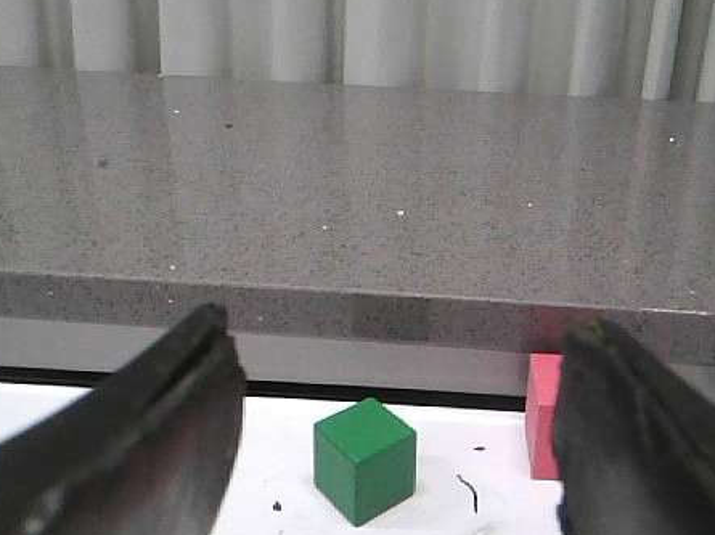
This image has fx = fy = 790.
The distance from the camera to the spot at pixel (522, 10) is 109.6 centimetres.
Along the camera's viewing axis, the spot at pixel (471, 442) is 58.0 centimetres out.
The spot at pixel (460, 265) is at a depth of 62.2 centimetres.
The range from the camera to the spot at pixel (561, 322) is 57.2 centimetres.
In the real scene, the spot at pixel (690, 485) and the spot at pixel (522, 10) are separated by 111.0 centimetres, point to point.
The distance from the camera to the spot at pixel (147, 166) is 82.4 centimetres.
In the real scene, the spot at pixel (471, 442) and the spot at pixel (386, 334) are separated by 9.8 centimetres, point to point.
